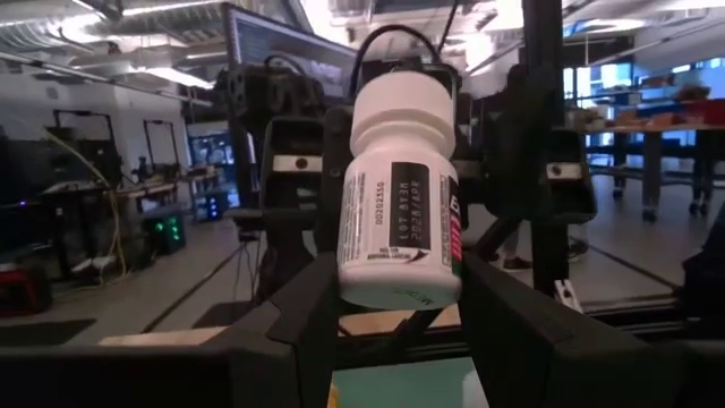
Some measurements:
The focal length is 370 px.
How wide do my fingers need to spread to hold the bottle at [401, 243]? roughly 1.3 inches
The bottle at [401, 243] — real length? roughly 3.1 inches
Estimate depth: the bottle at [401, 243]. roughly 3.7 inches
